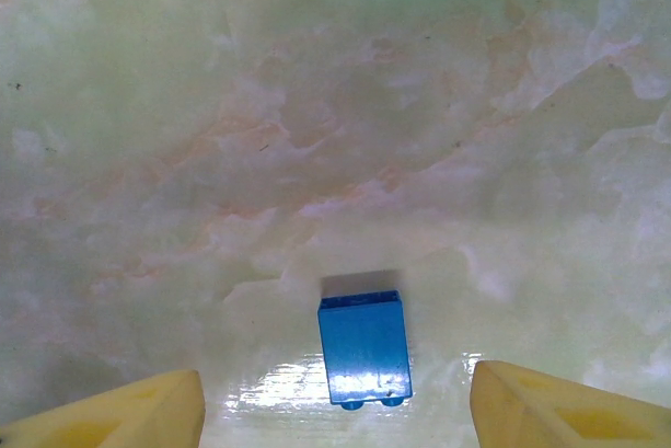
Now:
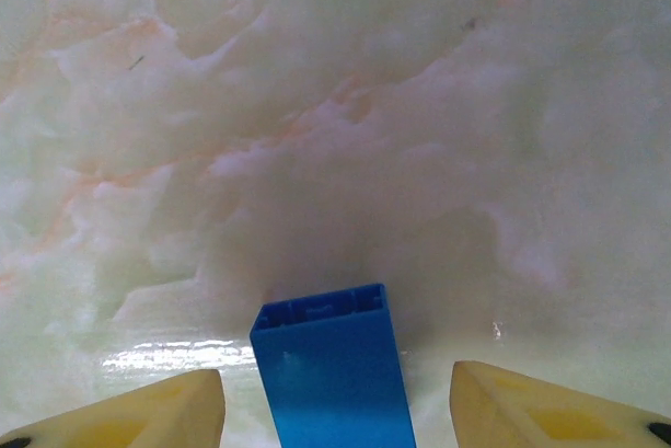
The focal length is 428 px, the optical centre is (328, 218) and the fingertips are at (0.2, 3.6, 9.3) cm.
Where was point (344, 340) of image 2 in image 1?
[374, 319]
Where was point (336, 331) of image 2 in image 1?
[369, 313]
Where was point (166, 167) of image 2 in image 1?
[273, 208]
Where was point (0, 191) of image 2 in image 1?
[167, 214]
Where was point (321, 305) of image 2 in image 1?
[359, 299]
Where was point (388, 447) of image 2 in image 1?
[394, 393]
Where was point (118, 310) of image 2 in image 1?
[227, 296]
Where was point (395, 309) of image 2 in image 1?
[405, 305]
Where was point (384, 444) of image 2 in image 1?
[392, 390]
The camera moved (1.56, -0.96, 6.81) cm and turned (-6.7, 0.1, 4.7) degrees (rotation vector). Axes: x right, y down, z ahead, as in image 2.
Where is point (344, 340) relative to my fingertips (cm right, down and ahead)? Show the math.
Same point in image 1: (374, 319)
Lens distortion: small
Corrected for the turn = (374, 319) rotated by (6.7, -0.1, -4.7) degrees = (378, 263)
Shift in y = 263 - 340 = -77 px
Pixels from centre = 263 - 218 = 45 px
Depth = (focal length · move down - pixels from centre · move ahead) / shift = (428 · (-0.96) - 45 · 6.81) / (-77) = (-410.88 - 306.45) / (-77) = -717.33 / (-77) = 9.3 cm
Right of the camera = (x - centre x) · depth / focal length = (344 - 328) · 9.3 / 428 = 0.3 cm
Down from the camera = (y - centre y) · depth / focal length = (340 - 218) · 9.3 / 428 = 2.7 cm
From the fingertips = (right, down, depth) - fingertips = (0.3, 2.7, 9.3) - (0.2, 3.6, 9.3) = (0.1, -0.9, 0.0) cm
Between the fingers? yes
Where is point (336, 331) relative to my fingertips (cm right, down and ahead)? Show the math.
Same point in image 1: (369, 313)
Lens distortion: small
Corrected for the turn = (369, 313) rotated by (6.7, -0.1, -4.7) degrees = (373, 258)
Shift in y = 258 - 331 = -73 px
Pixels from centre = 258 - 218 = 40 px
Depth = (focal length · move down - pixels from centre · move ahead) / shift = (428 · (-0.96) - 40 · 6.81) / (-73) = (-410.88 - 272.4) / (-73) = -683.28 / (-73) = 9.4 cm
Right of the camera = (x - centre x) · depth / focal length = (336 - 328) · 9.4 / 428 = 0.2 cm
Down from the camera = (y - centre y) · depth / focal length = (331 - 218) · 9.4 / 428 = 2.5 cm
From the fingertips = (right, down, depth) - fingertips = (0.2, 2.5, 9.4) - (0.2, 3.6, 9.3) = (0.0, -1.1, 0.1) cm
Between the fingers? maybe
